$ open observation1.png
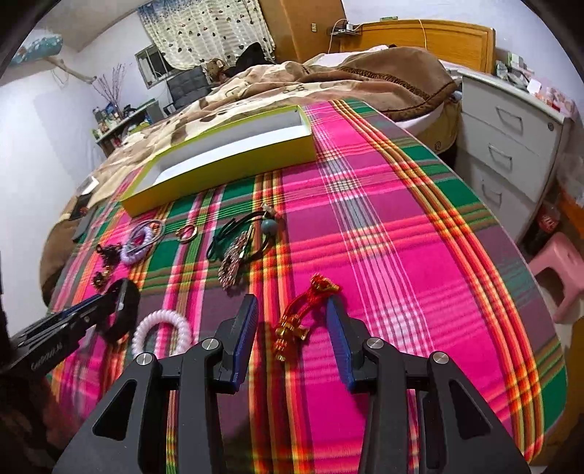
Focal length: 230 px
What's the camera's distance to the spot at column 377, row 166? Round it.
The depth is 21 centimetres.
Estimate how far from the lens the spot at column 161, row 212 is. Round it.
Estimated at 26 centimetres.
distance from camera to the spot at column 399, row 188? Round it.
It's roughly 18 centimetres from the lens.
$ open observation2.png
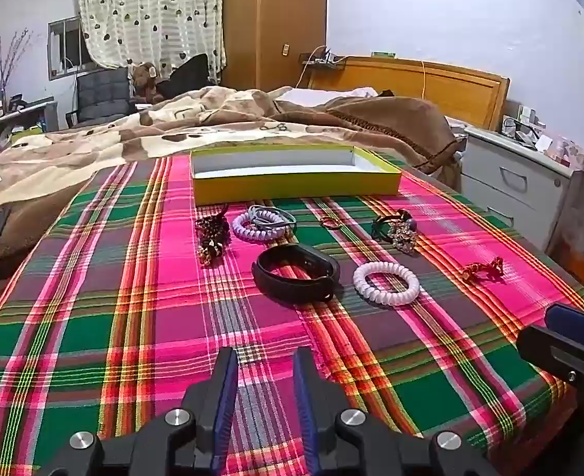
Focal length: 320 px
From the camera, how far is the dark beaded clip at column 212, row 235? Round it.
About 28 centimetres.
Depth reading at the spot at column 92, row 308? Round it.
The camera is 19 centimetres from the spot at column 92, row 308.
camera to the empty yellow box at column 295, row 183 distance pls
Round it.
Depth: 39 centimetres.
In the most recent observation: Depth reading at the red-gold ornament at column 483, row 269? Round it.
I'd say 27 centimetres.
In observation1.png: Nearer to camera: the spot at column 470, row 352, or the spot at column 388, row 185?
The spot at column 470, row 352 is the nearer one.
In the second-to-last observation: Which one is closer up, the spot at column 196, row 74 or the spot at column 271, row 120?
The spot at column 271, row 120 is in front.
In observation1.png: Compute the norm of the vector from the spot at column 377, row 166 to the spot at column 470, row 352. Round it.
Close to 19 centimetres.
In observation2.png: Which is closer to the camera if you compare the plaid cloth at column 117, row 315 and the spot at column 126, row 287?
The closer one is the plaid cloth at column 117, row 315.
